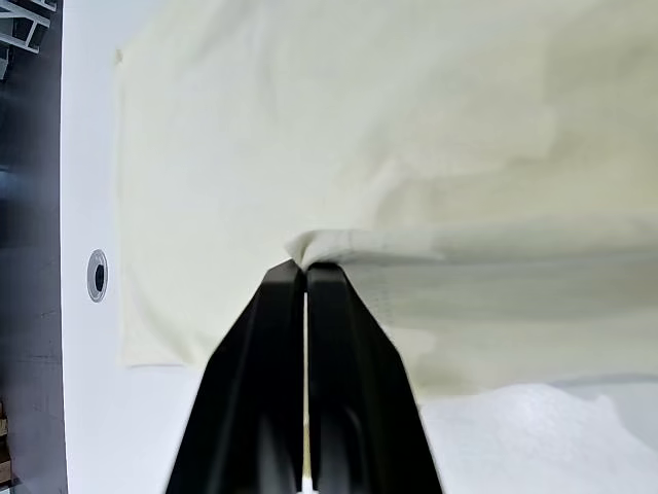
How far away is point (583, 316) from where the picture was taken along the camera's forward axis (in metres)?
0.099

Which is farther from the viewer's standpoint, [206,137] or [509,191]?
[206,137]

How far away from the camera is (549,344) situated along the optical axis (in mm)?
103

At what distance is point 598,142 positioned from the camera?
0.100 m

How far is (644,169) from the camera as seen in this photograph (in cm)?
9.2

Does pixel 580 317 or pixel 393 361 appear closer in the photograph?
pixel 393 361

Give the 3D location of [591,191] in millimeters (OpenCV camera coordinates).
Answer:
(84, -22, 99)

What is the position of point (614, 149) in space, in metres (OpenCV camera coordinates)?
(0.090, -0.035, 0.097)

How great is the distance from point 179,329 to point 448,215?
231 mm

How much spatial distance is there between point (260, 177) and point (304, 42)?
0.277 feet

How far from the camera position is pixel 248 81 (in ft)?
0.720

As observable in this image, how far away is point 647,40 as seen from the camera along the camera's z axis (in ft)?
0.304

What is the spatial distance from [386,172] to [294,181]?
0.064 metres

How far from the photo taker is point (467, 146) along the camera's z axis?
126 mm

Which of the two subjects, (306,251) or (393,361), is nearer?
(393,361)

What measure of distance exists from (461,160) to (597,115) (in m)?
0.043

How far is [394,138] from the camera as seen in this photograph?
0.149 m

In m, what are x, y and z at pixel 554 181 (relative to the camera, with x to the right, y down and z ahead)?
(0.077, -0.027, 0.106)

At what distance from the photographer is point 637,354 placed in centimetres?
9.0

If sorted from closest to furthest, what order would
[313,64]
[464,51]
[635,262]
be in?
[635,262]
[464,51]
[313,64]

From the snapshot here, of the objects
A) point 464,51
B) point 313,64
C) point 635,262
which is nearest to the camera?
point 635,262

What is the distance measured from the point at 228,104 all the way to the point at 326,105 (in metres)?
0.095

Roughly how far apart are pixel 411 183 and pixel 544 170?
4.8 cm
